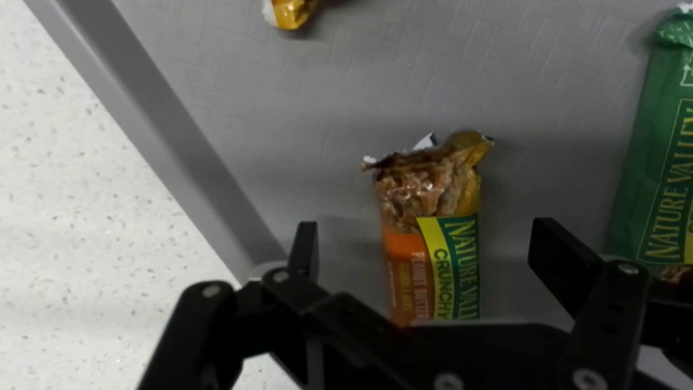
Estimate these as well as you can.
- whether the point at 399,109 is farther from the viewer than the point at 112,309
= No.
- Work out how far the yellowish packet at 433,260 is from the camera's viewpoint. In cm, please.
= 16.1
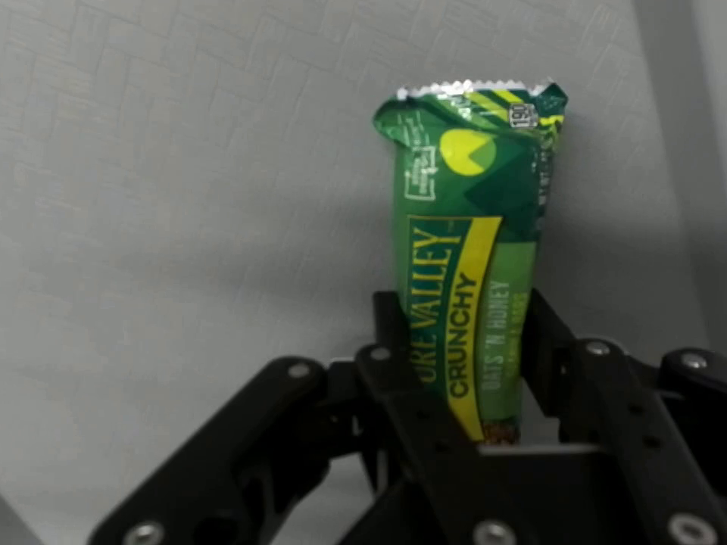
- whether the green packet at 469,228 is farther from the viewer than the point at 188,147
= No.
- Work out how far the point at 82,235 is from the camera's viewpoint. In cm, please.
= 17.4
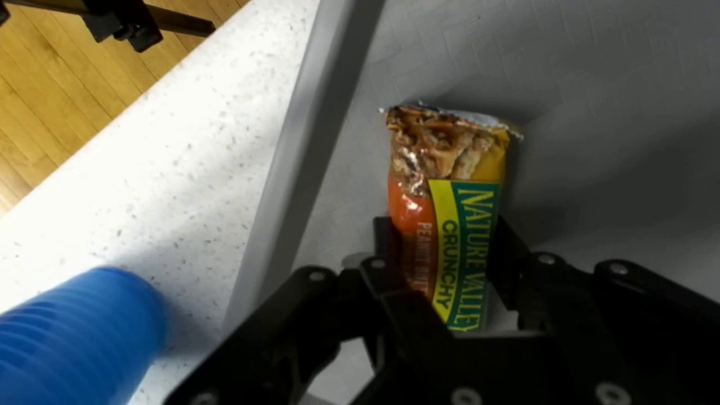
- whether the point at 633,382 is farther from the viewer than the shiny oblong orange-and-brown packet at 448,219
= No.
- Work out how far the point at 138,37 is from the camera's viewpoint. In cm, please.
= 29.4
